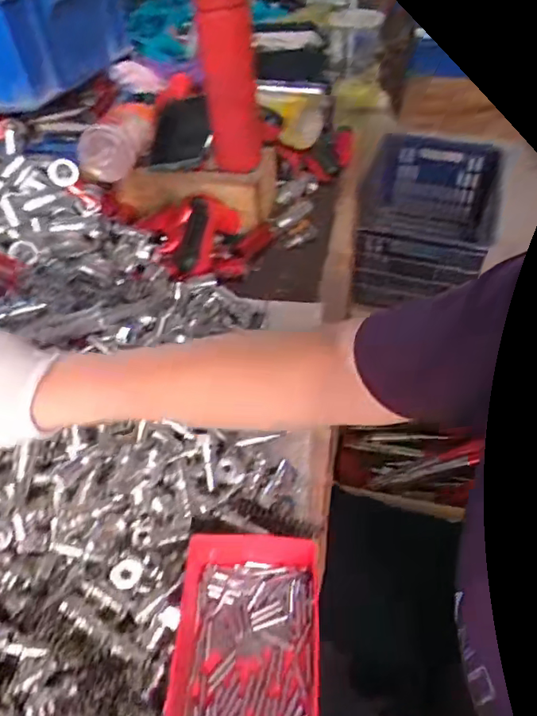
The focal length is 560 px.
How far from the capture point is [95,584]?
0.44 metres

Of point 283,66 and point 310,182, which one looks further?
point 283,66

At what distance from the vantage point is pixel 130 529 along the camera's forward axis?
46.4 cm

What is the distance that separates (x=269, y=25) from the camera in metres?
1.23

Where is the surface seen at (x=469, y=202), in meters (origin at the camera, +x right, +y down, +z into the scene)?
(0.631, -0.489, 1.777)

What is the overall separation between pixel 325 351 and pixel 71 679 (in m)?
0.30

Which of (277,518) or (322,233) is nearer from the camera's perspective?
(277,518)

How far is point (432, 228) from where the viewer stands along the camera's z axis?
1796mm

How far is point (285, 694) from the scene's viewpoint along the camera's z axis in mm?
418

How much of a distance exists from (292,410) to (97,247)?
0.39m

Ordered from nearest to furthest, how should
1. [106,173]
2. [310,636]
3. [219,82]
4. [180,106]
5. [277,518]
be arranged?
1. [310,636]
2. [277,518]
3. [106,173]
4. [180,106]
5. [219,82]

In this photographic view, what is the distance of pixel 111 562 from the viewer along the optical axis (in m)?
0.44

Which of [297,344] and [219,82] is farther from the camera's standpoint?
[219,82]

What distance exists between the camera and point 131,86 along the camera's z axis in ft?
3.02

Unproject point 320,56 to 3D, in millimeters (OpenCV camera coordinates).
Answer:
(107, -618, 1157)

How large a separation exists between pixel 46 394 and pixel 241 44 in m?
0.80

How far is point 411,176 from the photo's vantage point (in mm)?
1814

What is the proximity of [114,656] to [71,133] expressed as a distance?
69.8 cm

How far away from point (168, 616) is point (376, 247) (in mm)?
1264

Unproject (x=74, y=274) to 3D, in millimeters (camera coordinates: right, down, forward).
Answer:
(-226, -98, 658)

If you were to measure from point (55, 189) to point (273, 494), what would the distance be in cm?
48.1

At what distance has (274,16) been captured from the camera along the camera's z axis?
4.179 ft

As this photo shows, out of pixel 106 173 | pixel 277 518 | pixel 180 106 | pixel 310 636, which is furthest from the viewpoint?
pixel 180 106
